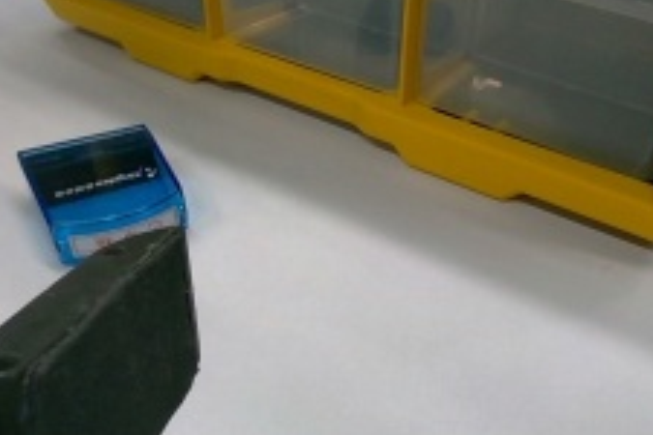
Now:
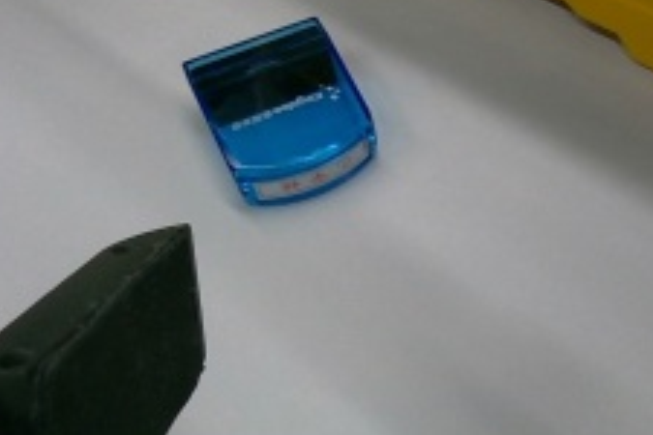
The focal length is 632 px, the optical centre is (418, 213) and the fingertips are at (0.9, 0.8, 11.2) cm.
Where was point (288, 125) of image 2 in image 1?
[108, 195]
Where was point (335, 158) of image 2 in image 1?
[147, 218]
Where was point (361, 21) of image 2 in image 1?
[188, 141]
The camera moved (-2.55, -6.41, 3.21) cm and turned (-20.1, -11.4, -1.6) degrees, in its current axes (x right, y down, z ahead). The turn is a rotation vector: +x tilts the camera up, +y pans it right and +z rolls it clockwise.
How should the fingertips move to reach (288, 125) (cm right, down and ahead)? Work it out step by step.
In image 1: (108, 195)
Lens distortion: small
With the camera's turn undone = (108, 195) rotated by (20.1, 11.4, 1.6) degrees = (240, -36)
Disparity in y = -36 − 125 = -161 px
Pixels from centre = -36 − 213 = -249 px
Depth = (focal length × move down − pixels from centre × move ahead) ÷ disparity = (632 × (-6.41) − (-249) × 3.21) ÷ (-161) = (-4051.12 − (-799.29)) ÷ (-161) = -3251.83 ÷ (-161) = 20.2 cm
Right of the camera = (x − centre x) × depth ÷ focal length = (288 − 418) × 20.2 ÷ 632 = -4.2 cm
Down from the camera = (y − centre y) × depth ÷ focal length = (125 − 213) × 20.2 ÷ 632 = -2.8 cm
Offset = (right, down, depth) − fingertips = (-4.2, -2.8, 20.2) − (0.9, 0.8, 11.2) = (-5.1, -3.6, 9.0) cm
Between the fingers? no
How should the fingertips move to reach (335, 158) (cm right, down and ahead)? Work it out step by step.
In image 1: (147, 218)
Lens distortion: small
With the camera's turn undone = (147, 218) rotated by (20.1, 11.4, 1.6) degrees = (278, -12)
Disparity in y = -12 − 158 = -170 px
Pixels from centre = -12 − 213 = -225 px
Depth = (focal length × move down − pixels from centre × move ahead) ÷ disparity = (632 × (-6.41) − (-225) × 3.21) ÷ (-170) = (-4051.12 − (-722.25)) ÷ (-170) = -3328.87 ÷ (-170) = 19.6 cm
Right of the camera = (x − centre x) × depth ÷ focal length = (335 − 418) × 19.6 ÷ 632 = -2.6 cm
Down from the camera = (y − centre y) × depth ÷ focal length = (158 − 213) × 19.6 ÷ 632 = -1.7 cm
Offset = (right, down, depth) − fingertips = (-2.6, -1.7, 19.6) − (0.9, 0.8, 11.2) = (-3.5, -2.5, 8.4) cm
Between the fingers? no
